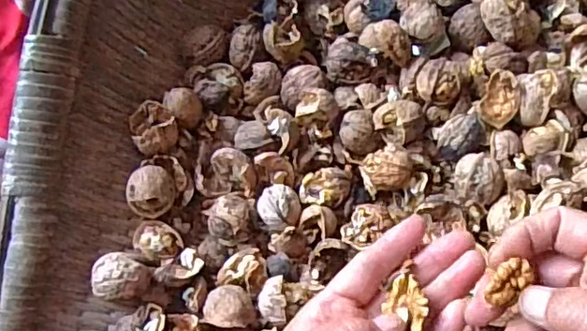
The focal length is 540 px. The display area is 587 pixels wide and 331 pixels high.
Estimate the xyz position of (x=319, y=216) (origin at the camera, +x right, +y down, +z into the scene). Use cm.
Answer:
(1.8, 3.4, 36.4)

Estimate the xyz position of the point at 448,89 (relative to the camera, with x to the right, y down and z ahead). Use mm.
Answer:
(104, -51, 361)

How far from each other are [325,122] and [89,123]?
16.1cm

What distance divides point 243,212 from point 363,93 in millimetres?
121

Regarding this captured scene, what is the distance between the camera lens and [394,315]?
268mm

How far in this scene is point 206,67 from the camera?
1.390ft

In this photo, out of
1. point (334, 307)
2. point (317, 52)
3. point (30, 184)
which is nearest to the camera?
point (334, 307)

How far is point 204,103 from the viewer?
41.0cm

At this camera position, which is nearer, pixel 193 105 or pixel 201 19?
pixel 193 105

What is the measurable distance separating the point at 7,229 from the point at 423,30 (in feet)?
0.98

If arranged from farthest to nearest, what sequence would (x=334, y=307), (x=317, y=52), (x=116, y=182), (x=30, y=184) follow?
(x=317, y=52) → (x=116, y=182) → (x=30, y=184) → (x=334, y=307)

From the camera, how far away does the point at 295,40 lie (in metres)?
0.41

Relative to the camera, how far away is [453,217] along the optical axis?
347 millimetres

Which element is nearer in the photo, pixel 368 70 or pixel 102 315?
pixel 102 315

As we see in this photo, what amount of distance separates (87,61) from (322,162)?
176mm

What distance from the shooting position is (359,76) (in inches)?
15.67

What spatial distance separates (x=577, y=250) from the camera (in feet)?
0.79

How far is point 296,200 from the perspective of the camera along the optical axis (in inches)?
14.54

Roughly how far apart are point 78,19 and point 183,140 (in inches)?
4.23

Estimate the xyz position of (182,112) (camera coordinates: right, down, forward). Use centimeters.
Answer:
(-8.0, -3.8, 39.2)

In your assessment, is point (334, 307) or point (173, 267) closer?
point (334, 307)

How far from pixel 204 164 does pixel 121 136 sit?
62mm

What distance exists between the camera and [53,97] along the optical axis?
1.159 ft
